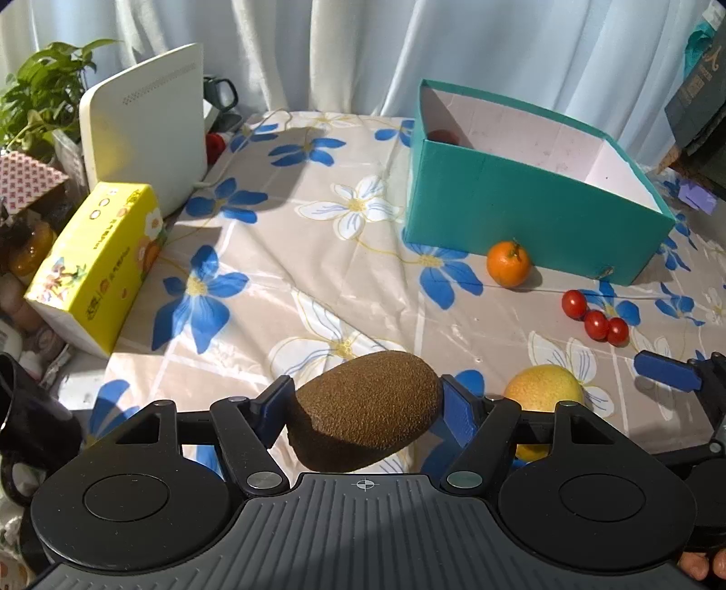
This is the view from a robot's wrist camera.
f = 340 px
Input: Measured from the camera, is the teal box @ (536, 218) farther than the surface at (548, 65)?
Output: No
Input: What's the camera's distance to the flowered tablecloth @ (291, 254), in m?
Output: 0.303 m
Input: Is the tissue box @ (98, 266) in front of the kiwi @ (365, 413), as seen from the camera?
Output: No
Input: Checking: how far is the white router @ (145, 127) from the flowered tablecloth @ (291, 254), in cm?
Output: 21.0 cm
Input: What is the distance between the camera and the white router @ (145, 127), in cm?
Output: 26.1 cm
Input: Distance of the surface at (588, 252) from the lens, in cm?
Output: 28.6 cm
